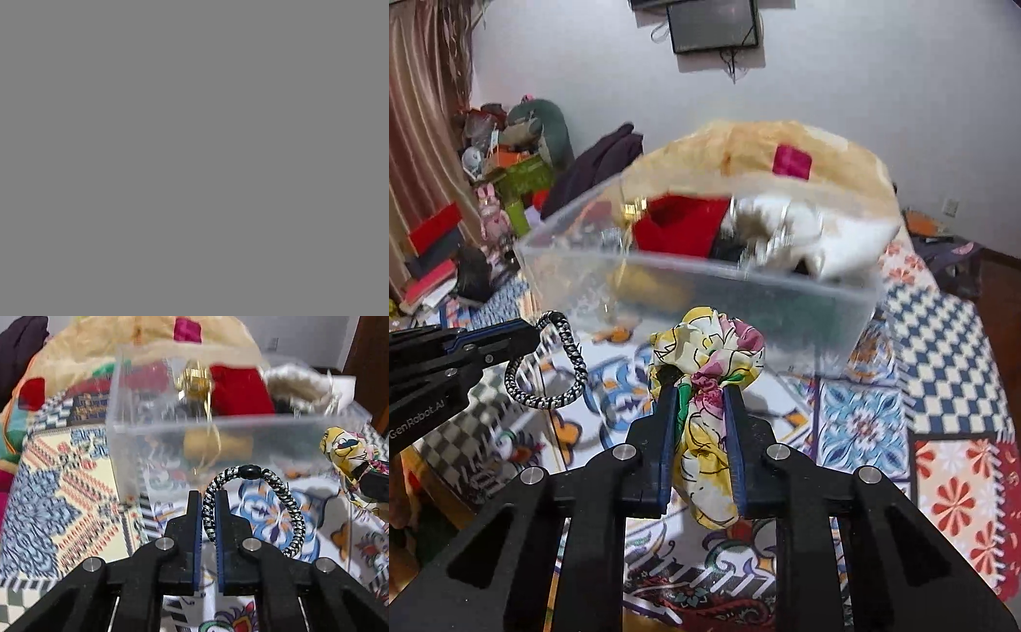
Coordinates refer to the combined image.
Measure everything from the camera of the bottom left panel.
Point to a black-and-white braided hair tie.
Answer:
(253, 509)

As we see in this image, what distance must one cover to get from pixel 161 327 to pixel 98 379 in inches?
13.14

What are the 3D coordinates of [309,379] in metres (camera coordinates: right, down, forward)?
(0.106, -0.085, 0.188)

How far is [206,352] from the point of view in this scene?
54.5cm

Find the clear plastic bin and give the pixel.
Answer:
(209,429)

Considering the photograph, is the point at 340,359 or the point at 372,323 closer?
the point at 372,323

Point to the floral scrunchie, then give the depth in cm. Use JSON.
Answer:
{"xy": [349, 452], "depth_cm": 13.9}

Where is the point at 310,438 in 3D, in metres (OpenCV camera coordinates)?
(0.100, -0.029, 0.186)

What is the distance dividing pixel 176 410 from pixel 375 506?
6.91 inches

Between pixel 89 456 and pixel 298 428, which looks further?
pixel 89 456

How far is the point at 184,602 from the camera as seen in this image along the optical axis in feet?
0.452

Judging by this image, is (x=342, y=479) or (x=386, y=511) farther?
(x=342, y=479)

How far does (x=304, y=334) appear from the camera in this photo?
149.5 cm

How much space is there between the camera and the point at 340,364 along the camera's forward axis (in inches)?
70.01

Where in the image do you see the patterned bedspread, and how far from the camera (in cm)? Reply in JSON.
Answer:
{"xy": [63, 482], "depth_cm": 19.0}

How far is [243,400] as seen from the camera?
0.656 ft

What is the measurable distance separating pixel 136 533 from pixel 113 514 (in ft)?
0.083

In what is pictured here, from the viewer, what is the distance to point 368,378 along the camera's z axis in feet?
4.922

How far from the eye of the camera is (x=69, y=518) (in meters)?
0.167

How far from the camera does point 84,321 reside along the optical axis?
1.778 ft

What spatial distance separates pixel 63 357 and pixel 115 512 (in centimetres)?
55.2

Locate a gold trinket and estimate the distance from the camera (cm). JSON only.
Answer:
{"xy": [198, 380], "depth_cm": 18.6}
